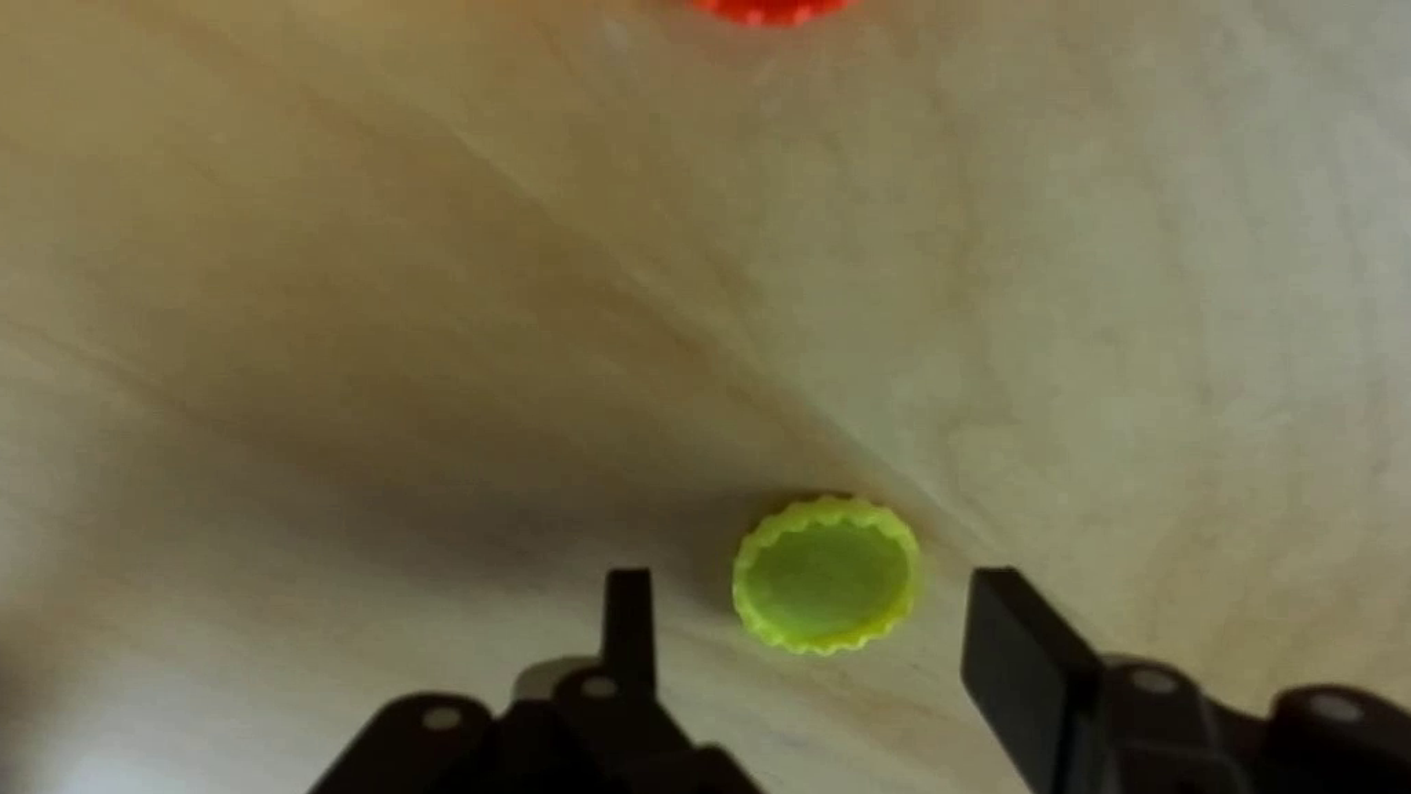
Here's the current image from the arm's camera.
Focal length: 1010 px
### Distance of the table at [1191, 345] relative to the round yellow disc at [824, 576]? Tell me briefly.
Close to 6.5 cm.

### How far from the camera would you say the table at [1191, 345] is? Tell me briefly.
14.8 cm or so.

